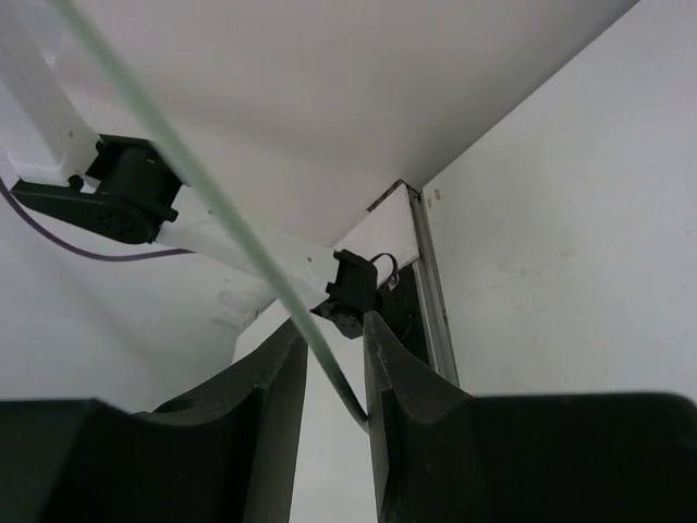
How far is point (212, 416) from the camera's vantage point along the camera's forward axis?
0.061 meters

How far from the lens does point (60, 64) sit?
1.910ft

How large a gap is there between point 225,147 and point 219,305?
46.1 cm

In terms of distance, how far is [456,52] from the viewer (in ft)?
2.117

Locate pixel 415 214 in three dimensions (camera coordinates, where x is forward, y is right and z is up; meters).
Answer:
(0.718, 0.108, 0.084)

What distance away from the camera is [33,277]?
0.943m

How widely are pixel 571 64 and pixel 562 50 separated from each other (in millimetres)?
105

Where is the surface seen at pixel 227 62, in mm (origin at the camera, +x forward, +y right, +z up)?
(638, -185, 302)

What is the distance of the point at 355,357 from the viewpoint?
25.46 inches

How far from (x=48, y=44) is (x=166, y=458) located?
0.683 meters

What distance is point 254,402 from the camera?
0.244 feet

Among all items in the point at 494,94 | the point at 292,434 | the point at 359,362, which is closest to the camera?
the point at 292,434

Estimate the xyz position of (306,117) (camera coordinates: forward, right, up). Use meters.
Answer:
(0.706, -0.073, 0.242)

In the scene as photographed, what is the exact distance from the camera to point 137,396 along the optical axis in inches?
51.17

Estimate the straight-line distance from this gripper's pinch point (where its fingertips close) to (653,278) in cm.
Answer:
33.8

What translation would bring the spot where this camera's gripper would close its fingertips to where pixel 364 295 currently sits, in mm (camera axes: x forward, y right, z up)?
(369, 22, -18)

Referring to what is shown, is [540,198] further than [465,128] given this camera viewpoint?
No

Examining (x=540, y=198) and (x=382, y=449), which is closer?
(x=382, y=449)

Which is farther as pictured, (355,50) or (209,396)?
(355,50)

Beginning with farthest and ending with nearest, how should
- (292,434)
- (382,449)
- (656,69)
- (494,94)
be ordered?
(494,94), (656,69), (292,434), (382,449)

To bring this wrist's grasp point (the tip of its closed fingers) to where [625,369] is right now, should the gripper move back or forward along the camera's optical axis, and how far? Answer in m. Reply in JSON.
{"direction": "forward", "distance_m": 0.197}

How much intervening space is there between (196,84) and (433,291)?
0.475 metres

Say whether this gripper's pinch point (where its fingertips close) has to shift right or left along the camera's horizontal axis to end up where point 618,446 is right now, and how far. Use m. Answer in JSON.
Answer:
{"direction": "right", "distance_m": 0.025}

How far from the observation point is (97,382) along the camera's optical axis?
123.4 cm

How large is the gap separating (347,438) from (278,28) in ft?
1.902

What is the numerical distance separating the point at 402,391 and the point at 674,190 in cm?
42.2

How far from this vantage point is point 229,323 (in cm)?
111.3
